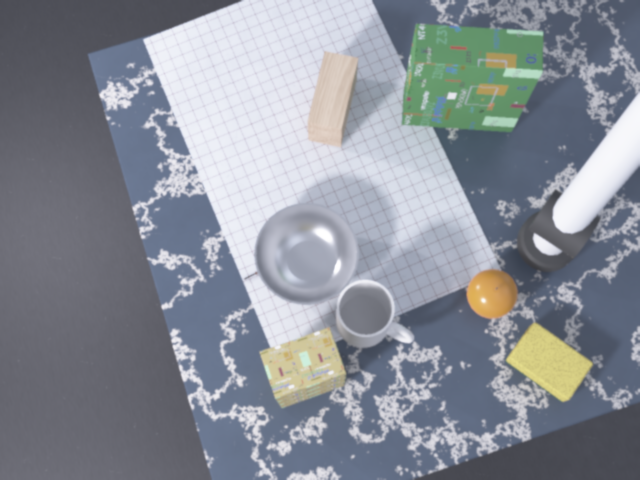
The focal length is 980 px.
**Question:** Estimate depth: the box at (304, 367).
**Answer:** 3.9ft.

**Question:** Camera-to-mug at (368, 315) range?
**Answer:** 4.5ft.

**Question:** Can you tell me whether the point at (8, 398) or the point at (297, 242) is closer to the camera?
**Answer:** The point at (297, 242).

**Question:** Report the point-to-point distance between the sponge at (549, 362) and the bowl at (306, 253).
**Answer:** 1.2ft.

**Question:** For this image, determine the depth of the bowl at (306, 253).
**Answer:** 4.6ft.

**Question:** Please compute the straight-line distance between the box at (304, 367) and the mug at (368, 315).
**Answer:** 0.7ft.

